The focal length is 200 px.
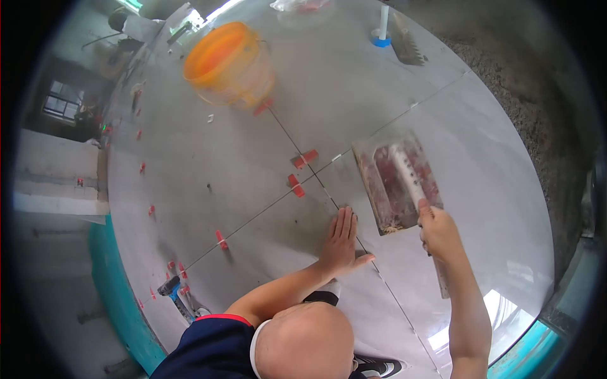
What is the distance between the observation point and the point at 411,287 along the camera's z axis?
1.498ft

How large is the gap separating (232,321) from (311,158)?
45.6 cm

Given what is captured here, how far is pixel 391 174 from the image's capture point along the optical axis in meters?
0.373

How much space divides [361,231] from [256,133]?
444mm

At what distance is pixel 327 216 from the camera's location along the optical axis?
1.757ft

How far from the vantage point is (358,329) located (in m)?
0.489

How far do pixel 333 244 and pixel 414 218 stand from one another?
0.215 m

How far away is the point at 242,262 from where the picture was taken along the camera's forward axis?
577mm

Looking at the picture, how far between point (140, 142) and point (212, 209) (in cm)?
77.6

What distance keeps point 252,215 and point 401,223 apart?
16.64 inches

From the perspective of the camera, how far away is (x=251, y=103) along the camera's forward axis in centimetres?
57.1

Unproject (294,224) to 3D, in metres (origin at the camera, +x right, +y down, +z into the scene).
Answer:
(-0.047, 0.086, 0.553)

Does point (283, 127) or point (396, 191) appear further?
point (283, 127)

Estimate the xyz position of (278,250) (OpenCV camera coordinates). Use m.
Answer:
(-0.095, 0.164, 0.555)

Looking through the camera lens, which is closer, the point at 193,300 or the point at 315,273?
the point at 315,273

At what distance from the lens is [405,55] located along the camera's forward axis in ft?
1.594

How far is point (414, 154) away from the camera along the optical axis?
0.373 m

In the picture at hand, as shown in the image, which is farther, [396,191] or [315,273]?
[315,273]

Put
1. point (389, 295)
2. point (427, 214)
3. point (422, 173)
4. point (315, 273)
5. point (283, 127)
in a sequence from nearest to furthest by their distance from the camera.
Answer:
point (427, 214)
point (422, 173)
point (315, 273)
point (389, 295)
point (283, 127)

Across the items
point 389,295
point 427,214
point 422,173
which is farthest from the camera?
point 389,295

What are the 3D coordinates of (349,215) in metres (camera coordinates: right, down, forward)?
(0.104, 0.055, 0.510)

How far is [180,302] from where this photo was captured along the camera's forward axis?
0.531 m

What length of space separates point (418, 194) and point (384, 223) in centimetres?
9.2
